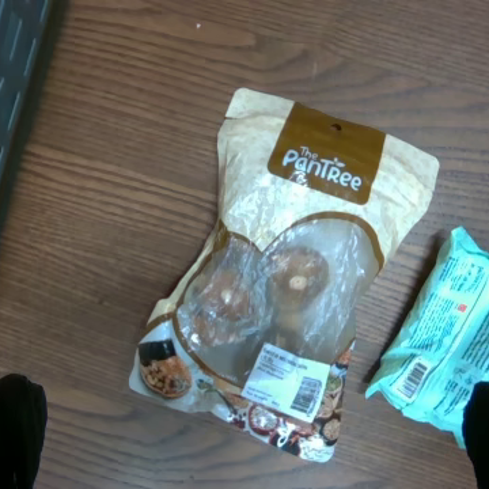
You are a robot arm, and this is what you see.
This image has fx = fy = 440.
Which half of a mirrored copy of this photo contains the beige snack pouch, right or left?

left

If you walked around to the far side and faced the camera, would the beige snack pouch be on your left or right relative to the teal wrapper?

right

